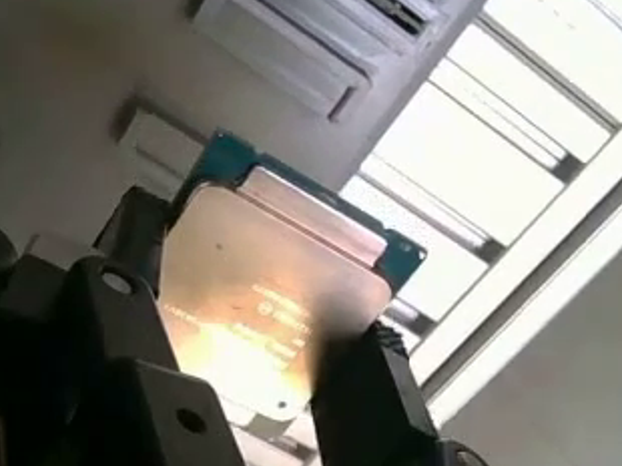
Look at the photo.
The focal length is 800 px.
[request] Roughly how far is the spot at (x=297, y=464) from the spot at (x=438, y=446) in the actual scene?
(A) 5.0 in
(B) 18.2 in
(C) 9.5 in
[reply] (C) 9.5 in
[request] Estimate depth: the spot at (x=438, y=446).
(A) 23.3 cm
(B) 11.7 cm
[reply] (B) 11.7 cm
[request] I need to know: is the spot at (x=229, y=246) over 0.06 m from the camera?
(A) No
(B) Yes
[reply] (B) Yes
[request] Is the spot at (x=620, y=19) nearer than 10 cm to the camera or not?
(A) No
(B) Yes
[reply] (A) No
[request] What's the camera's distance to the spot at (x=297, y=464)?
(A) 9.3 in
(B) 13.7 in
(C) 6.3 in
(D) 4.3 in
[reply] (B) 13.7 in
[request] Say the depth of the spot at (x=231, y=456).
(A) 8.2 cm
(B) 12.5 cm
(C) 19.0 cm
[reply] (A) 8.2 cm
